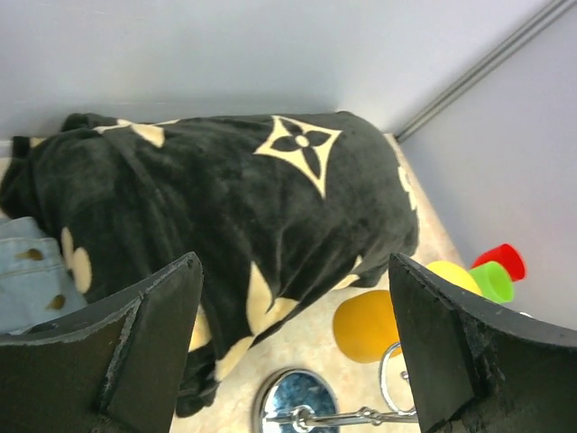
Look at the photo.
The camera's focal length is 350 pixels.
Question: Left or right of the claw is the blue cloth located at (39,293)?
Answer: left

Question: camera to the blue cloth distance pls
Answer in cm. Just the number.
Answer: 38.5

